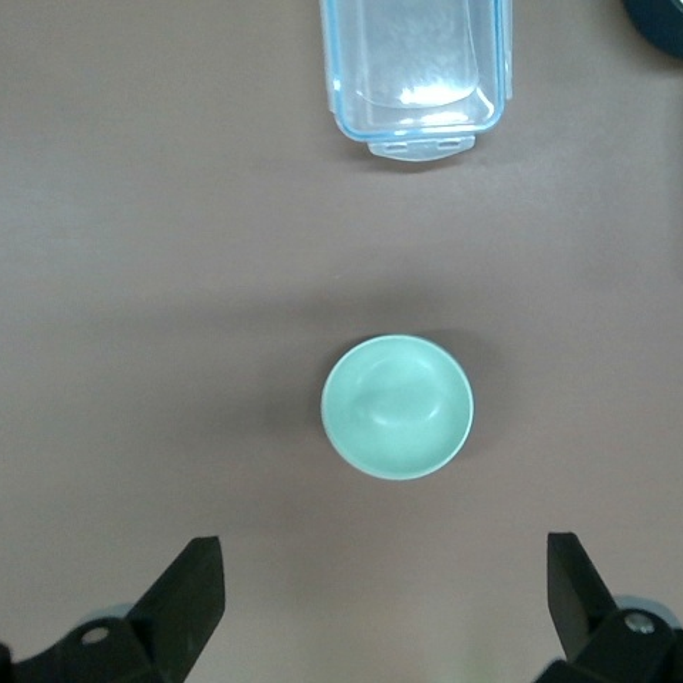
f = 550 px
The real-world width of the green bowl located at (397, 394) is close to 14.0 cm.
